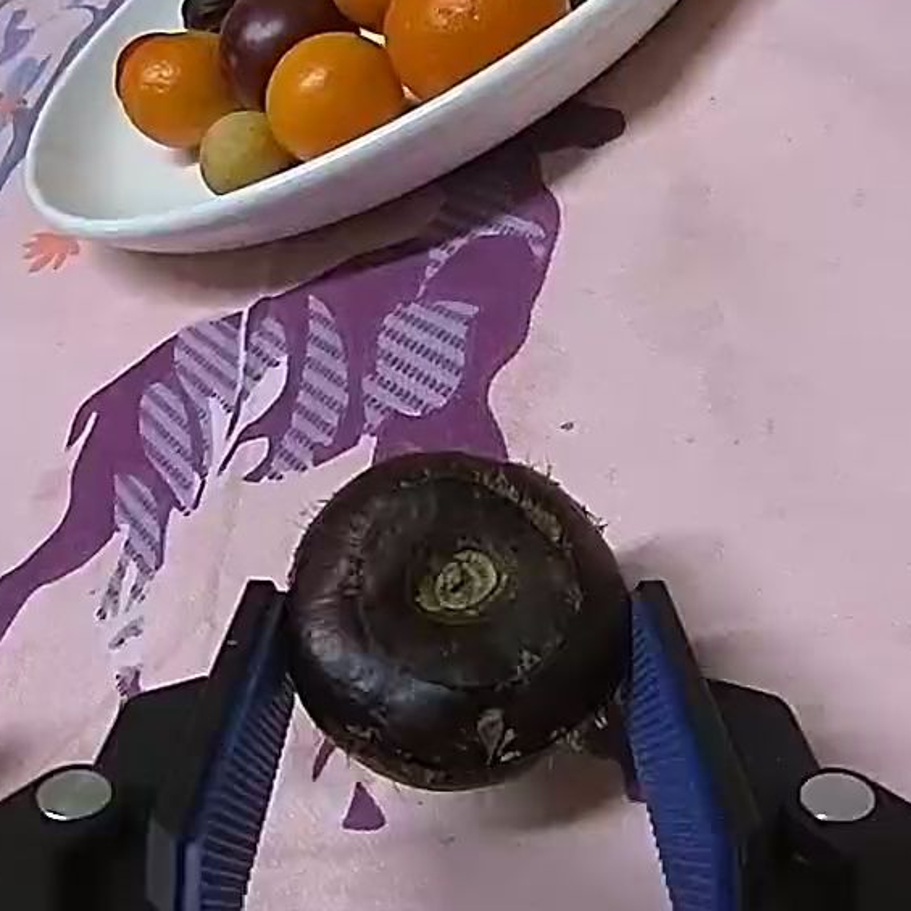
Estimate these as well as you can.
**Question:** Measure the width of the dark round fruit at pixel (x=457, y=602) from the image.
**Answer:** Just about 4.1 cm.

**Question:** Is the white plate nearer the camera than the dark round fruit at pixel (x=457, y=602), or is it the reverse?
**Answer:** It looks like the dark round fruit is nearer.

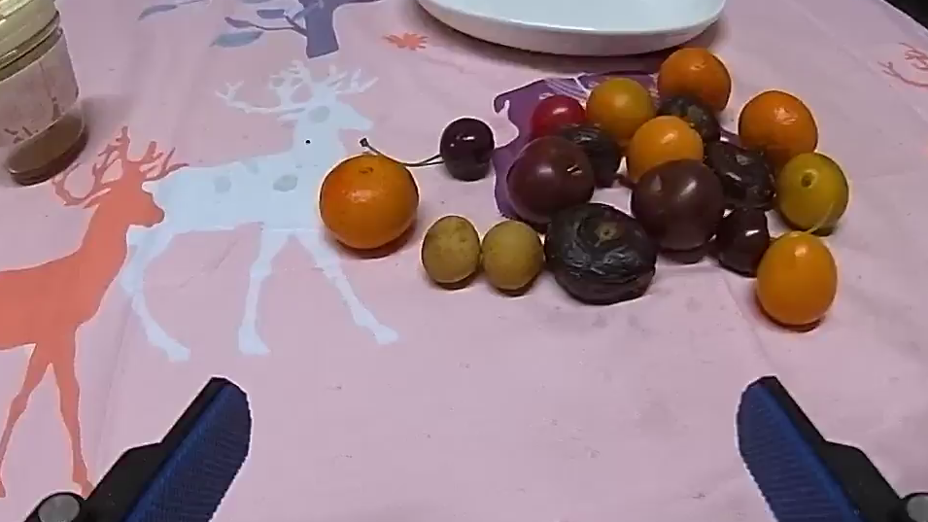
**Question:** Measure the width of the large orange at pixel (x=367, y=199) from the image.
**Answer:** Just about 4.2 cm.

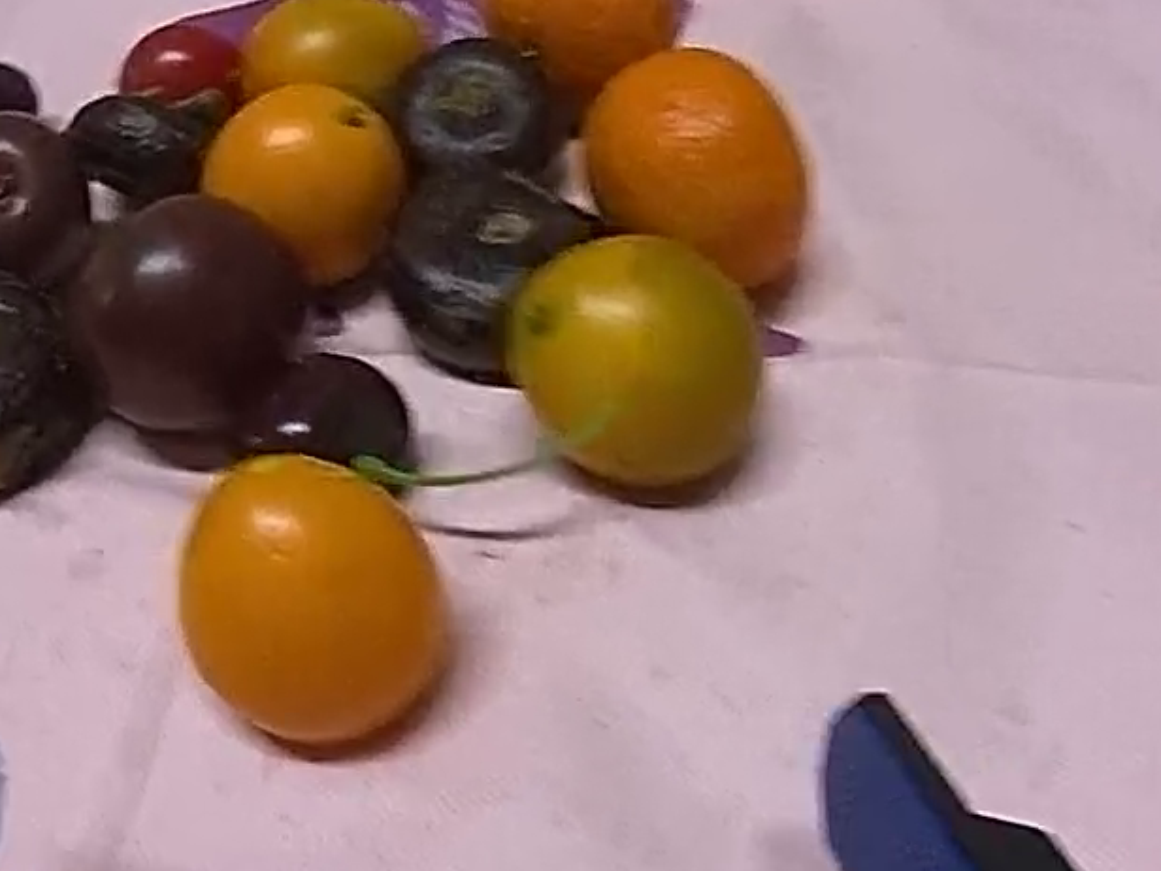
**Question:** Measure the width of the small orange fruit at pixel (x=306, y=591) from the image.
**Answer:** Just about 3.8 cm.

